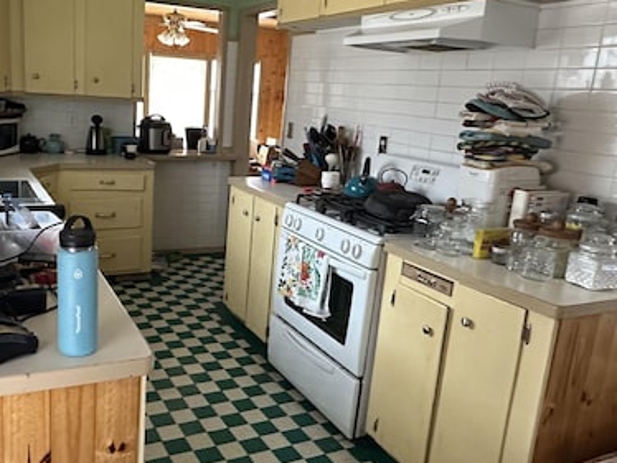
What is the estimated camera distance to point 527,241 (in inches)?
80.3

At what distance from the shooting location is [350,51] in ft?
11.0

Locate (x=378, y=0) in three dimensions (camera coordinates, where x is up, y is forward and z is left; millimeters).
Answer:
(1051, 2588, -308)

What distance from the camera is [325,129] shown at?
138 inches

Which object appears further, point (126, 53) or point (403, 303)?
point (126, 53)

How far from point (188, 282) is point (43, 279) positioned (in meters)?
2.77

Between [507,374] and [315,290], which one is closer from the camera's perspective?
[507,374]

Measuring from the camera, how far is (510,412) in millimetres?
1841

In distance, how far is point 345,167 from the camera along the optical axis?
3.39m

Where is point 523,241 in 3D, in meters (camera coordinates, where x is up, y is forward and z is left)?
(-0.03, 2.04, -0.73)

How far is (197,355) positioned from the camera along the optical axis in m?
3.07

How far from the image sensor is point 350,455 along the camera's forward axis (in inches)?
94.9

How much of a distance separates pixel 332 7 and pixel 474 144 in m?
1.12

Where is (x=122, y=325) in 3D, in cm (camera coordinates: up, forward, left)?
(-21, 121, 42)

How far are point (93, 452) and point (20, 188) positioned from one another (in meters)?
2.13

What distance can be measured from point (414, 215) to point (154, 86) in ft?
19.0

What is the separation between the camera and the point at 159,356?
298 centimetres

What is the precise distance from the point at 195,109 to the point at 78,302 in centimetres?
709

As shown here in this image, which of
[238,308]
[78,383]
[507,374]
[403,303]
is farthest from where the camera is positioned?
[238,308]

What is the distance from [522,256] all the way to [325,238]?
0.82 meters

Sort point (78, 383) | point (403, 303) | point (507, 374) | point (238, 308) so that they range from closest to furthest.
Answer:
point (78, 383), point (507, 374), point (403, 303), point (238, 308)

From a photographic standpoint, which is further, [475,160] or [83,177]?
[83,177]

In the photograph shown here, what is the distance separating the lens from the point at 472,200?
2277 millimetres
